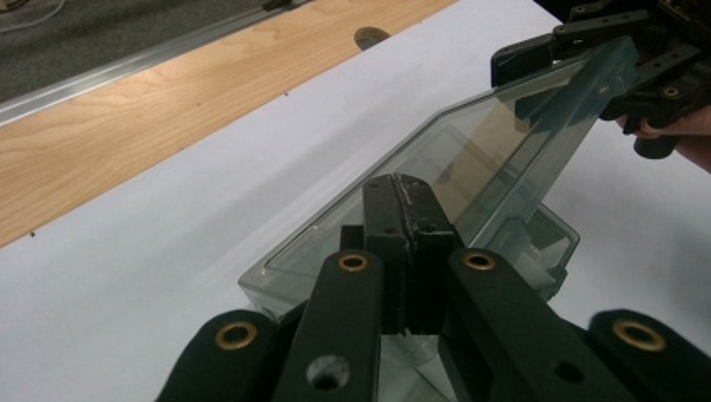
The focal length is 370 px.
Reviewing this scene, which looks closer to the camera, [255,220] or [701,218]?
[255,220]

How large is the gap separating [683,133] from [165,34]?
4.598 feet

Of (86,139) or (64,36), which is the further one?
(64,36)

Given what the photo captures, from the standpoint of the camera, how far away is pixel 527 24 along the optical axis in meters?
0.46

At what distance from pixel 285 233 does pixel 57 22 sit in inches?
53.72

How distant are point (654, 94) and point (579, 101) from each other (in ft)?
0.14

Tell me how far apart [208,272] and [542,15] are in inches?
20.23

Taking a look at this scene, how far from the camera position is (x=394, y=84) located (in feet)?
1.16

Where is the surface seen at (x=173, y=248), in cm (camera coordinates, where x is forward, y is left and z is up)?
(23.4, 11.8, -3.1)

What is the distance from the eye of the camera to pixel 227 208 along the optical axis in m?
0.26

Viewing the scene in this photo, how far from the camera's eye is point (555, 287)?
0.25 m

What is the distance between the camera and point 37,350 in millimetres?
193

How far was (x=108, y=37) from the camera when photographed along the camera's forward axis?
1150 millimetres

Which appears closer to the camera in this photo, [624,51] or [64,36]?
[624,51]

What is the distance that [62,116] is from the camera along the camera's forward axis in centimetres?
27.9

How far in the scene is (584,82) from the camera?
18.4 centimetres

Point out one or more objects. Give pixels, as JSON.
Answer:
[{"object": "lid", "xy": [470, 151]}]

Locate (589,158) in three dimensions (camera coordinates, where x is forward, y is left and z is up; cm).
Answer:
(37.3, -24.1, 4.4)
